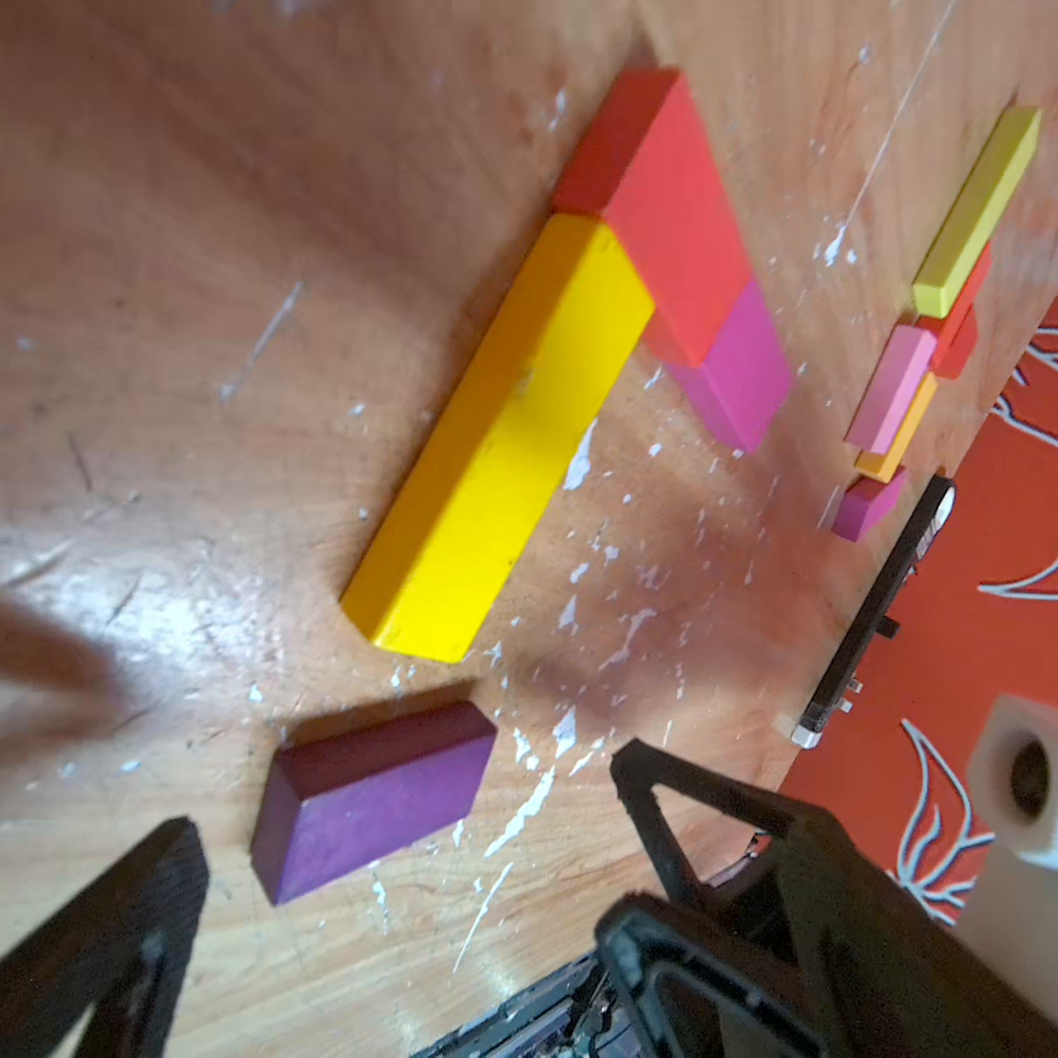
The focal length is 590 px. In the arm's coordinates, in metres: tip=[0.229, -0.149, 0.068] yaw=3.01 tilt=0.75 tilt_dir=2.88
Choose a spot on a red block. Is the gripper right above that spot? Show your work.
Red block: at (641, 178)
Spot straight below the gripper: (325, 662)
Gap right in the picture ≈ 0.074 m
Gap up in the picture ≈ 0.083 m
Picture right, in the arm's axes = (cos(yaw), sin(yaw)) = (cos(3.01), sin(3.01)) = (-0.991, 0.131)
Picture up, in the arm's axes = (-sin(yaw), cos(yaw)) = (-0.131, -0.991)
Move = gap right × picture right + gap up × picture up = 0.074 × (-0.991, 0.131) + 0.083 × (-0.131, -0.991) = (-0.084, -0.073) m
Goal = tip + move = (0.229, -0.149) + (-0.084, -0.073) = (0.145, -0.222) m
Length of the move = √((-0.084)² + (-0.073)²) = 0.111 m
Lined up (within 0.02 m)? 0.111 ≥ 0.02, so no
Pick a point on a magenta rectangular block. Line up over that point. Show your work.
Magenta rectangular block: at (365, 791)
Spot straight below the gripper: (325, 662)
Gap right in the picture ≈ -0.002 m
Gap up in the picture ≈ -0.026 m
Picture right, in the arm's axes = (cos(yaw), sin(yaw)) = (cos(3.01), sin(3.01)) = (-0.991, 0.131)
Picture up, in the arm's axes = (-sin(yaw), cos(yaw)) = (-0.131, -0.991)
Move = gap right × picture right + gap up × picture up = -0.002 × (-0.991, 0.131) + (-0.026) × (-0.131, -0.991) = (0.005, 0.026) m
Goal = tip + move = (0.229, -0.149) + (0.005, 0.026) = (0.234, -0.123) m
Length of the move = √(0.005² + 0.026²) = 0.026 m
Lined up already (within 0.02 m)? 0.026 ≥ 0.02, so no
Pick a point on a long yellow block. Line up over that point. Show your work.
Long yellow block: at (876, 468)
Spot straight below the gripper: (325, 662)
Gap right in the picture ≈ 0.334 m
Gap up in the picture ≈ -0.071 m (as if seen from straight overhead; perspective puts the point's pixel above the landing spot)
Picture right, in the arm's axes = (cos(yaw), sin(yaw)) = (cos(3.01), sin(3.01)) = (-0.991, 0.131)
Picture up, in the arm's axes = (-sin(yaw), cos(yaw)) = (-0.131, -0.991)
Move = gap right × picture right + gap up × picture up = 0.334 × (-0.991, 0.131) + (-0.071) × (-0.131, -0.991) = (-0.322, 0.114) m
Goal = tip + move = (0.229, -0.149) + (-0.322, 0.114) = (-0.093, -0.035) m
Length of the move = √((-0.322)² + 0.114²) = 0.342 m
Lined up already (within 0.02 m)? 0.342 ≥ 0.02, so no
